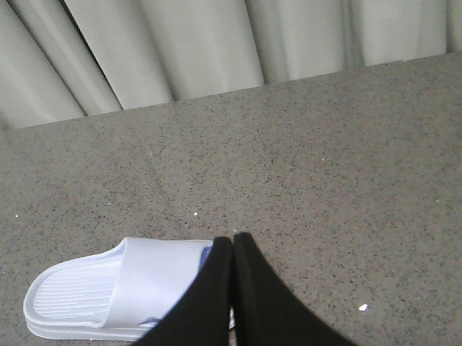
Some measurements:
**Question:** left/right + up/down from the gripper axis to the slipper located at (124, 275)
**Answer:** Left: 3.9in; down: 5.4in

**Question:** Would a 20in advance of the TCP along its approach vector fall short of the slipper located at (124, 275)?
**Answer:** No

